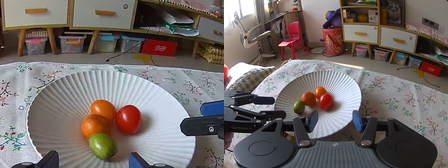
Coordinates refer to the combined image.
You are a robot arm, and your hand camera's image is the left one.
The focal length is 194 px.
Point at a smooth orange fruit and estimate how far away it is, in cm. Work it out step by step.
Position in the image: (103, 109)
Edges: (91, 103), (115, 115)
Span in pixels = sqrt((115 - 91)^2 + (115 - 103)^2) = 27 px
Actual span: about 3.6 cm
Depth = focal length * actual span / span in pixels = 194 * 3.6 / 27 = 25.9 cm
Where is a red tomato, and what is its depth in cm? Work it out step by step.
Position in the image: (128, 118)
Edges: (128, 104), (128, 134)
Span in pixels = 134 - 104 = 30 px
Actual span: about 3.9 cm
Depth = focal length * actual span / span in pixels = 194 * 3.9 / 30 = 25.2 cm
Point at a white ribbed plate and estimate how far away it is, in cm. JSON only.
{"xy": [58, 115], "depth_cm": 24.9}
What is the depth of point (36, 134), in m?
0.20
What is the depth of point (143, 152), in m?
0.23
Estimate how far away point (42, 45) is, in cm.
110.9
